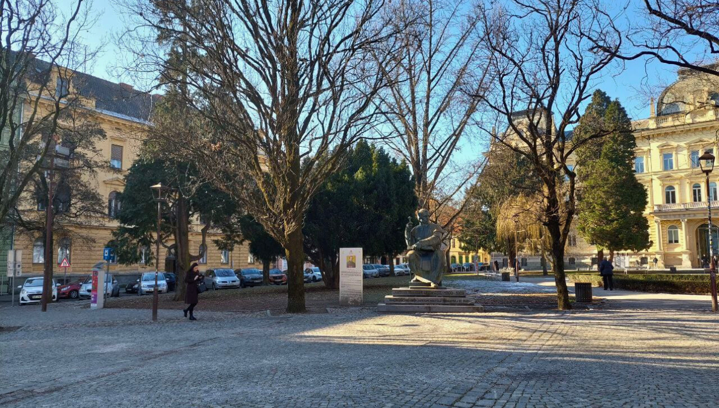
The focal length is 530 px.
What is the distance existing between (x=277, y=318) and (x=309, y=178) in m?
4.44

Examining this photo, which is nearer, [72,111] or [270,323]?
[270,323]

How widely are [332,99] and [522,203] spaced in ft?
78.0

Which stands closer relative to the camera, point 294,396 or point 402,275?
point 294,396

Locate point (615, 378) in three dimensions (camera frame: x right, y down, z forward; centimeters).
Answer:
(320, 218, 666)

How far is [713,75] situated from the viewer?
12.1 metres

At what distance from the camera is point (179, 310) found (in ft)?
61.7

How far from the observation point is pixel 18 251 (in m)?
23.2

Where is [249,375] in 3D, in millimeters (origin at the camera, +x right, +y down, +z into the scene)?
(-1465, 2286, 7082)

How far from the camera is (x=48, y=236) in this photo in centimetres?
2091

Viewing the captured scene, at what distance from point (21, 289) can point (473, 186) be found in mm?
22967

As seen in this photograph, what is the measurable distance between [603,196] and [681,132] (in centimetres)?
2337

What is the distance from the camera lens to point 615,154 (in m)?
44.4

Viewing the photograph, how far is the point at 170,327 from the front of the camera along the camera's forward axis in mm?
13406

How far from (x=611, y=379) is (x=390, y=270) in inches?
1811

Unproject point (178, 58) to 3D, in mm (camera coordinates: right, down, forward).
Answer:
(-5135, -4126, 15062)

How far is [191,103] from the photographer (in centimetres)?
1509

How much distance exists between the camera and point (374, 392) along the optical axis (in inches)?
237

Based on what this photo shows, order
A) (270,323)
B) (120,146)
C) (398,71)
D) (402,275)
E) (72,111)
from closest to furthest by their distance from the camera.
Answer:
(270,323)
(398,71)
(72,111)
(120,146)
(402,275)

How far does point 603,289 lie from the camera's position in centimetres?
2572

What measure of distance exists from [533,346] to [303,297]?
8.21 meters

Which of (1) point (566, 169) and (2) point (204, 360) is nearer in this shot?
(2) point (204, 360)

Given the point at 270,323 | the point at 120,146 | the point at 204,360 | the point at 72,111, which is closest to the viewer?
the point at 204,360
